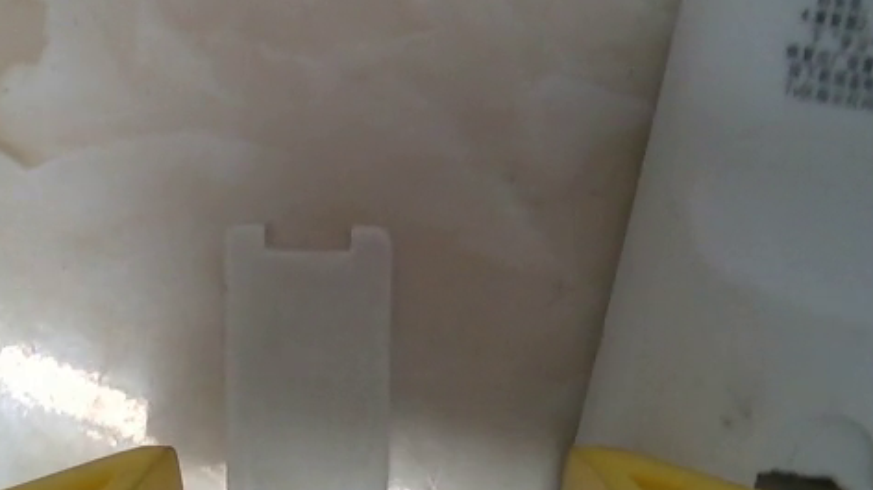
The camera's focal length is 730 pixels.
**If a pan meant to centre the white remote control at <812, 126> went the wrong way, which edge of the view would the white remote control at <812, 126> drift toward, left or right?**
right

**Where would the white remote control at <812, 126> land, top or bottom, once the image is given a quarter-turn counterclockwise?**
top

